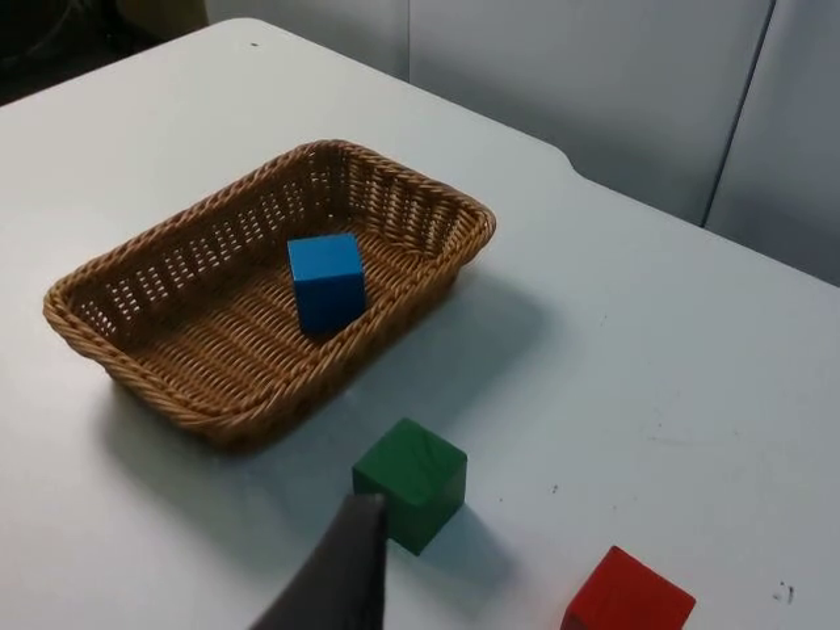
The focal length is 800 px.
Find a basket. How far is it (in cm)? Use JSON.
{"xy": [198, 408], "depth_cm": 46.9}
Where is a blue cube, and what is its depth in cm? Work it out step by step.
Position in the image: (326, 278)
Endpoints: (295, 289), (363, 278)
Apparent size = sqrt((363 - 295)^2 + (289 - 278)^2) = 69 px
Physical size ≈ 4.9 cm
Depth = focal length * physical size / apparent size = 800 * 4.9 / 69 = 56.8 cm
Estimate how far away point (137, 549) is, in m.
0.479
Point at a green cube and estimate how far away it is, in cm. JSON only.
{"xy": [410, 482], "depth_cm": 45.6}
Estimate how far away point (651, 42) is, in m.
0.739
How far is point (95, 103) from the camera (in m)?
0.861
